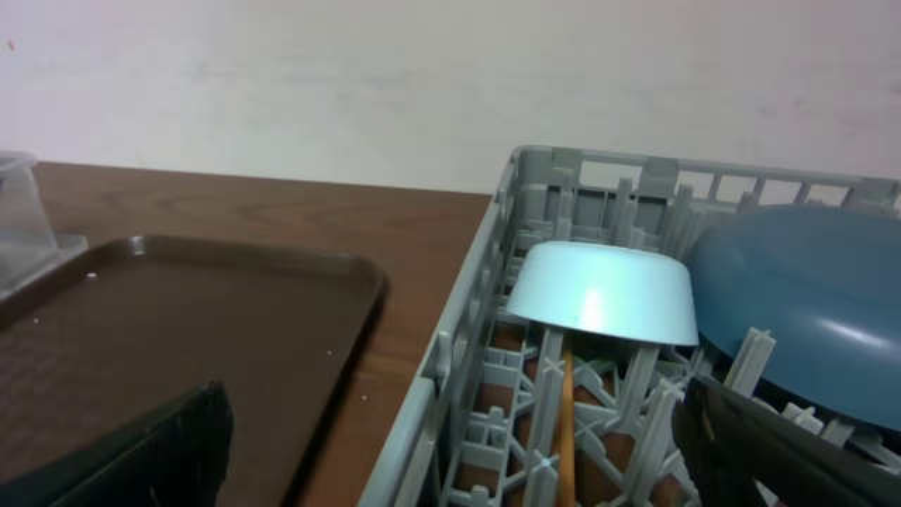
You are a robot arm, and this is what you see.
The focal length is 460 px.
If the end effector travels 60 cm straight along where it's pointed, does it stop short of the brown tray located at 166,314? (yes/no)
no
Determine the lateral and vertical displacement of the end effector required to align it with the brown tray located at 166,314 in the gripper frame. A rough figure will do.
The in-plane displacement from the gripper axis to the brown tray located at 166,314 amounts to 24 cm left and 13 cm down.
